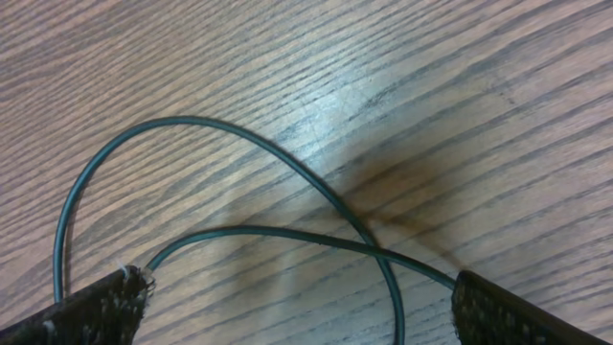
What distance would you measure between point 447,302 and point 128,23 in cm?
20.0

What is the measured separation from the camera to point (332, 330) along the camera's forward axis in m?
0.144

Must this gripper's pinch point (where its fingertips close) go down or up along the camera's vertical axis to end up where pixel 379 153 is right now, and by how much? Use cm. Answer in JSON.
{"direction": "up", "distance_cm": 4.2}

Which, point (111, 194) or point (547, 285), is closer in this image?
point (547, 285)

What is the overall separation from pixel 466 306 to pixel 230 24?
0.146 metres

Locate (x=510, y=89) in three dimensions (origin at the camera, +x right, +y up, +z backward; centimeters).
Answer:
(8.3, 3.3, -12.5)

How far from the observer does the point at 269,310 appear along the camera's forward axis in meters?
0.149

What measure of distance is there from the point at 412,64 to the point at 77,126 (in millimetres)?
171

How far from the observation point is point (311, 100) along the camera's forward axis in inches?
5.50

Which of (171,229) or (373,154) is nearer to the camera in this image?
(373,154)

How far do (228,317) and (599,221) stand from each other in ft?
0.545

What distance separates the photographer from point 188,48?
0.149m

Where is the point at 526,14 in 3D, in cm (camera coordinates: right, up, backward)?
(8.8, 6.2, -12.2)

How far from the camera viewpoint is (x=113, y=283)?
0.263ft

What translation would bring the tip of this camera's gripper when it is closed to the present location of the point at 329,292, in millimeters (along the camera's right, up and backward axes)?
(12, -22, -49)

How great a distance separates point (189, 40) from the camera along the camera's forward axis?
0.149 metres

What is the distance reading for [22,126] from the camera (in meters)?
0.170

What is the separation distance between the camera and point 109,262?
16.5 centimetres

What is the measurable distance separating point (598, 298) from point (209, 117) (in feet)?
0.597

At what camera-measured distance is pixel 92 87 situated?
160 millimetres

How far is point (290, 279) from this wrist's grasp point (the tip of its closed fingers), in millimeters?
55

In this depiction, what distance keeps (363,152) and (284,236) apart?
2.07 inches

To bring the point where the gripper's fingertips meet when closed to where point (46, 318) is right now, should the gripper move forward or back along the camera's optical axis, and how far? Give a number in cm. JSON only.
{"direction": "back", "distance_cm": 3.2}

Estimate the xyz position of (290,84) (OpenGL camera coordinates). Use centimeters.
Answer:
(-0.6, 3.9, -14.1)

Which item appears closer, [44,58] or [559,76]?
[559,76]
